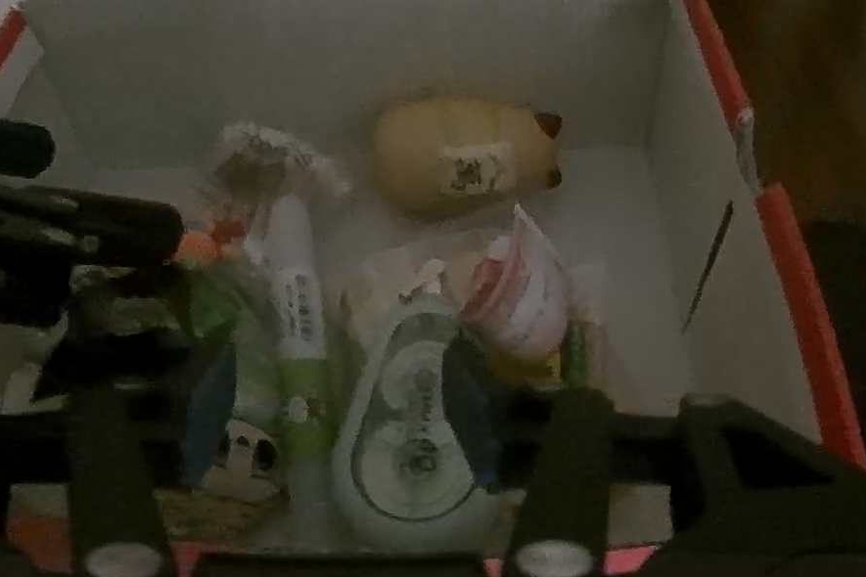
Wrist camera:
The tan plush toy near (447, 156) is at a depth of 25.9 centimeters.
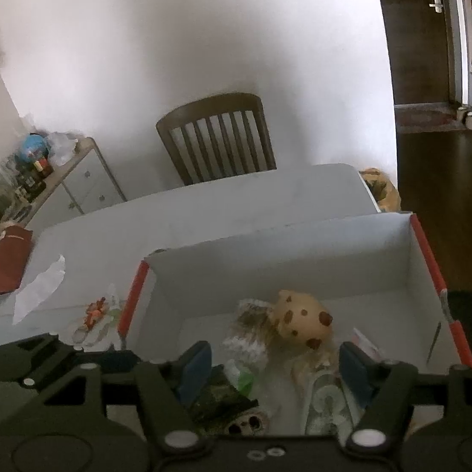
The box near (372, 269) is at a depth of 31.9 centimeters.
